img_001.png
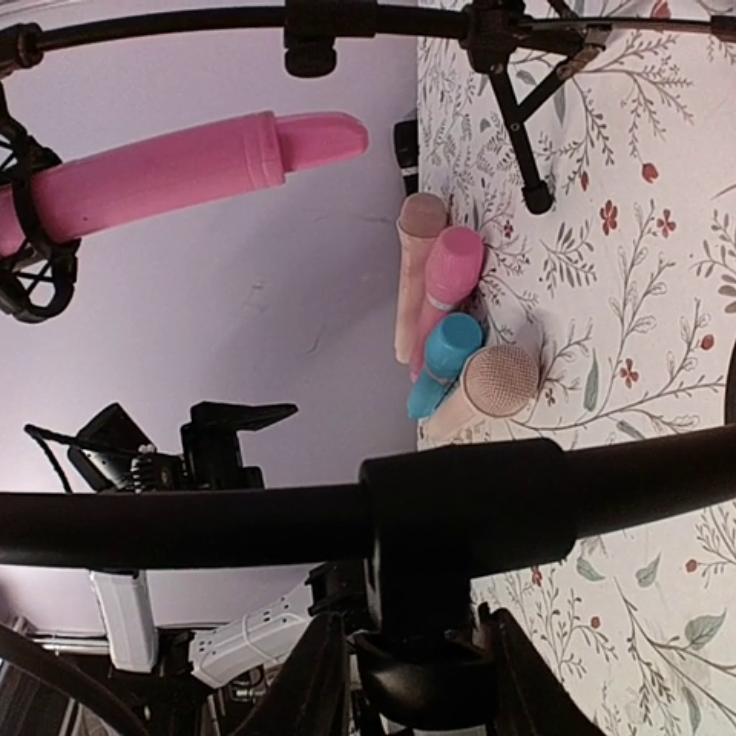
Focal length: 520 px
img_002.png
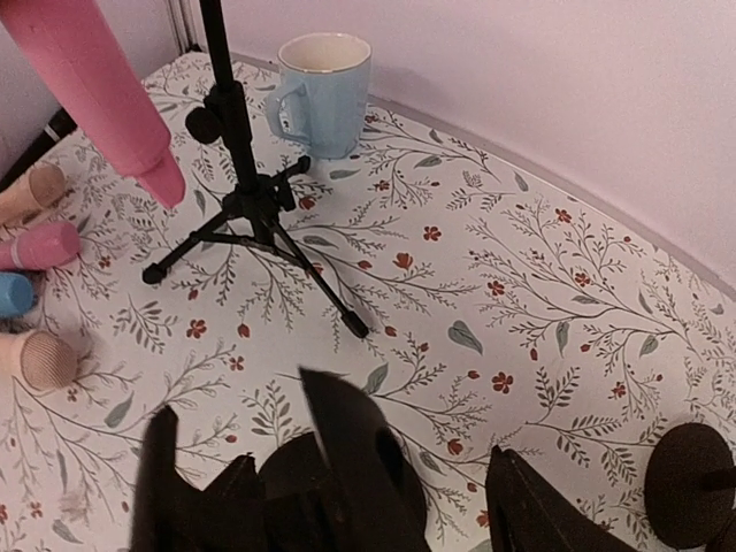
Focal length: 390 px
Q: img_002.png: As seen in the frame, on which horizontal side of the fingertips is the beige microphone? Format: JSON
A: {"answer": "left"}
